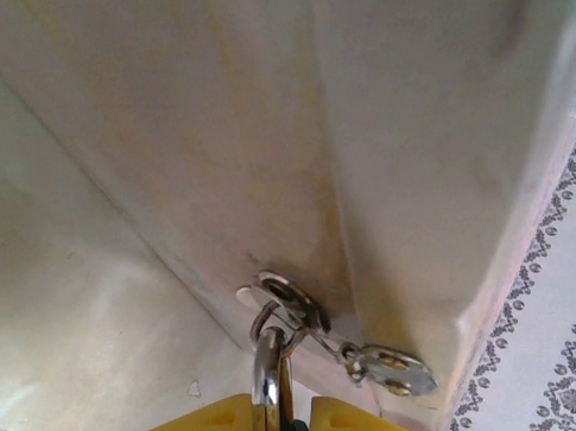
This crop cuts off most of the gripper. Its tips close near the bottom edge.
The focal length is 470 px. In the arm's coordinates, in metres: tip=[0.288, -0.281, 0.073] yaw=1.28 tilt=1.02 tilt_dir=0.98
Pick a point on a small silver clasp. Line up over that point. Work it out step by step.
Small silver clasp: pixel (392, 369)
Spot straight below the gripper: (87, 303)
Gap right in the picture: about 0.012 m
Gap up in the picture: about 0.016 m (measured in the arm's xy plane; from this camera angle, the point appears below the landing spot)
Picture right, in the arm's axes = (cos(yaw), sin(yaw)) = (cos(1.28), sin(1.28)) = (0.287, 0.958)
Picture up, in the arm's axes = (-sin(yaw), cos(yaw)) = (-0.958, 0.287)
Move = gap right * picture right + gap up * picture up = 0.012 * (0.287, 0.958) + 0.016 * (-0.958, 0.287) = (-0.012, 0.016) m
Target = tip + move = (0.288, -0.281) + (-0.012, 0.016) = (0.276, -0.265) m
Distance to move = sqrt((-0.012)^2 + 0.016^2) = 0.02000 m
Lined up before the move (within 0.02 m)? 0.02000 >= 0.02, so no
